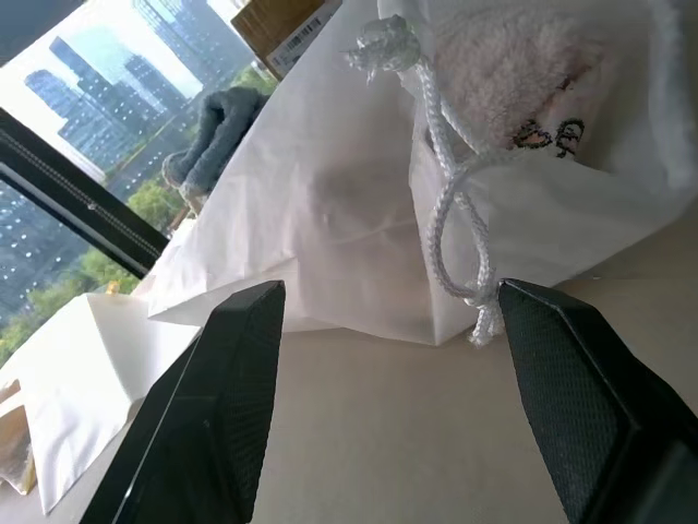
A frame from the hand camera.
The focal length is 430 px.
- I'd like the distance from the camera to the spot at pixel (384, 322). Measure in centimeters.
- about 16.5 cm
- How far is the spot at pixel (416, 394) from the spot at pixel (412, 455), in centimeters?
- about 1.9 cm
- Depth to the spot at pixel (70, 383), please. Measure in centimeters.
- about 32.5 cm
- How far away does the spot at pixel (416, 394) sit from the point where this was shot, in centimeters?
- about 13.9 cm
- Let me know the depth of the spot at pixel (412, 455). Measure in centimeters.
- about 12.7 cm
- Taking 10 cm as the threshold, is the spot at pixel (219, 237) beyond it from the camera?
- yes
